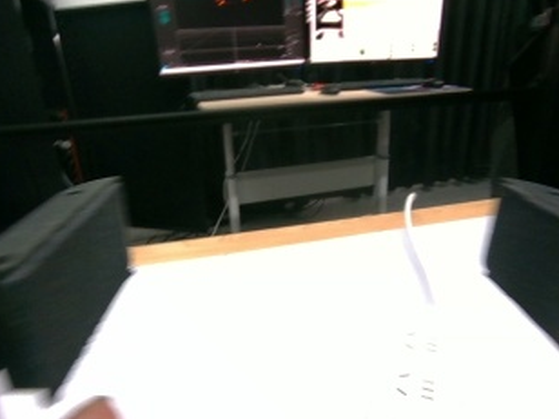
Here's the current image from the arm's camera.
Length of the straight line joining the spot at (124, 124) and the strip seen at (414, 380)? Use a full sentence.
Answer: The Euclidean distance from the spot at (124, 124) to the strip seen at (414, 380) measures 98 centimeters.
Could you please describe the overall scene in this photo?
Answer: A bright white tabletop with a wooden edge fills the foreground, framed by two dark gripper fingers, and a pale object with a cord and small dark slots lies toward the right. Behind it, a desk holding two lit screens stands in front of dark curtains.
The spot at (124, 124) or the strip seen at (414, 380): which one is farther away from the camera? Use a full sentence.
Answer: Out of the spot at (124, 124) and the strip seen at (414, 380), the one further from the camera is the spot at (124, 124).
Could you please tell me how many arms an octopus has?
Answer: An octopus has eight arms.
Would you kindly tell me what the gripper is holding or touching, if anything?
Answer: Nothing, as far as can be seen
